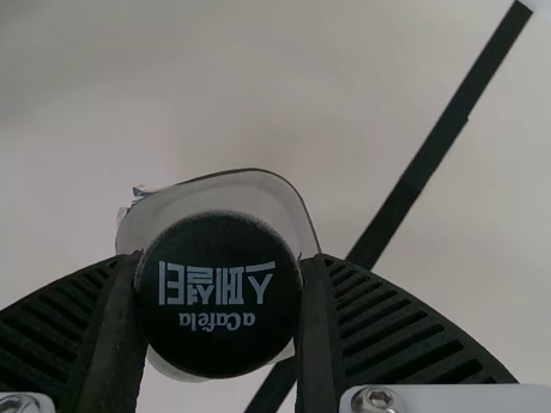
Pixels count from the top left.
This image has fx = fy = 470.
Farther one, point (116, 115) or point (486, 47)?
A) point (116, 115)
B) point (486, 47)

B

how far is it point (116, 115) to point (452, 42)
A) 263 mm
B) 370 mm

A

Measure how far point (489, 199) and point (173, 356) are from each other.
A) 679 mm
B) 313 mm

B

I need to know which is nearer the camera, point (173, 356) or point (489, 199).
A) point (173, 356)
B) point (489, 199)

A

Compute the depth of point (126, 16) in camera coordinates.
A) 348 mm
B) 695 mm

A

